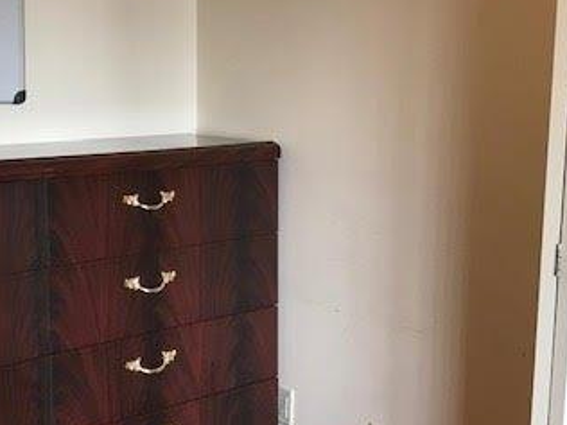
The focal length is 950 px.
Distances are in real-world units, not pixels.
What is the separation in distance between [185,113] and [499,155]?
111 cm

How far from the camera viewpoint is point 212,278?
2556 mm

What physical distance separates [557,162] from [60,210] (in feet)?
3.70

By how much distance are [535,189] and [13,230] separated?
1173 mm

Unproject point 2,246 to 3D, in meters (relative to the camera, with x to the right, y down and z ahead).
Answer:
(-0.63, 0.08, 2.11)

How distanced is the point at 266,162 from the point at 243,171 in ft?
0.28

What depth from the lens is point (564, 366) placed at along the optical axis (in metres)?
1.74

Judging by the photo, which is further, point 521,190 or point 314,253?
point 314,253

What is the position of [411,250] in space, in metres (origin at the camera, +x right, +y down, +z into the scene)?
(0.32, 0.09, 2.39)

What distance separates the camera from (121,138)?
9.06 ft

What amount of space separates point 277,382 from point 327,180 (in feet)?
2.09

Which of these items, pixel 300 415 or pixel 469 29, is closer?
pixel 469 29

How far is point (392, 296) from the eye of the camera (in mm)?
2453

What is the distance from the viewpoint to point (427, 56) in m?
2.30

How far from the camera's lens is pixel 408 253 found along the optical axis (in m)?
2.40

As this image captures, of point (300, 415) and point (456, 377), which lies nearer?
point (456, 377)

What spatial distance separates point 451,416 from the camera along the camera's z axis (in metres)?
2.35

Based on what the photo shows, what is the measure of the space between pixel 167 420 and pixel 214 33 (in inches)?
45.5

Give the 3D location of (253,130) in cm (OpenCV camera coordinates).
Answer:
(-9, -24, 277)

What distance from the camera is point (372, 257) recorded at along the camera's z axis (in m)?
2.49

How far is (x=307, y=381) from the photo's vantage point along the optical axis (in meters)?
2.71
